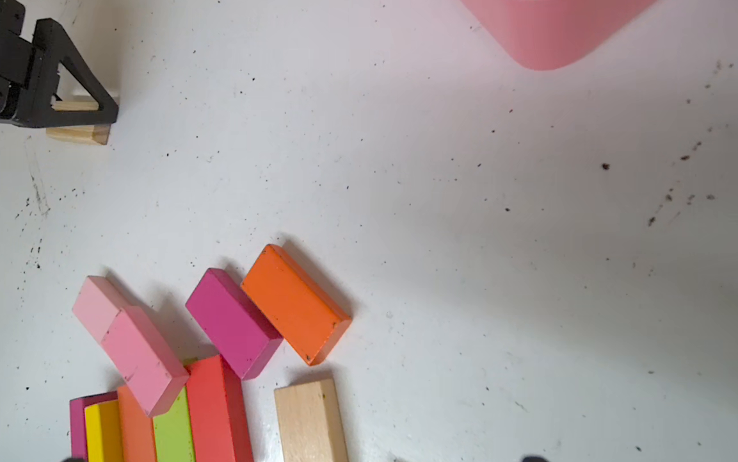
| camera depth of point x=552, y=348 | 198mm |
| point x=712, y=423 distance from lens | 178mm |
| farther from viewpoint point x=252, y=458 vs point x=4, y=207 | point x=4, y=207 |
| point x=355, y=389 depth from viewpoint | 220mm |
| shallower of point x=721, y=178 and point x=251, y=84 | point x=721, y=178 |
